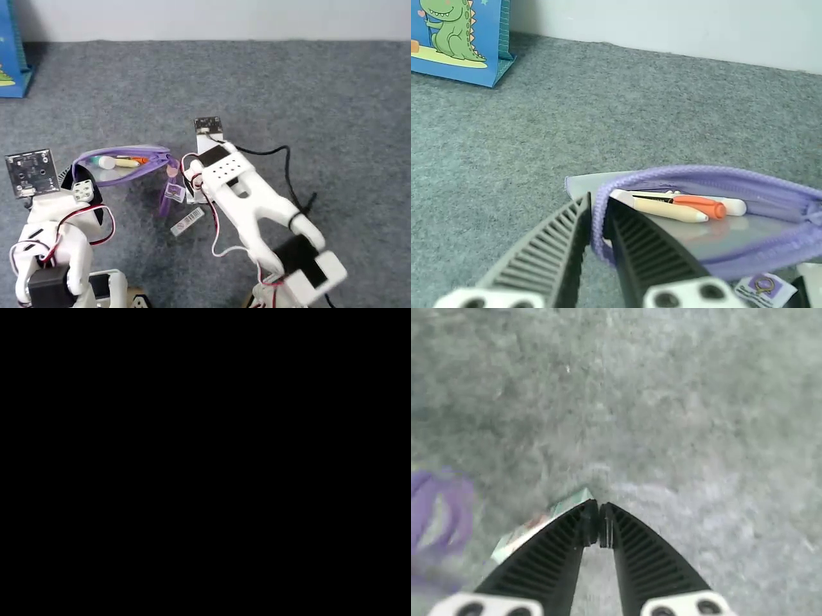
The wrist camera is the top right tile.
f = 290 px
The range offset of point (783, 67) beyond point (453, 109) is 8.7 centimetres.
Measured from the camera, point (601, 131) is 37.5 centimetres away.
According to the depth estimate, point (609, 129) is 37.8 centimetres from the camera.
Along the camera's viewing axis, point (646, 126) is 38.3 centimetres out.
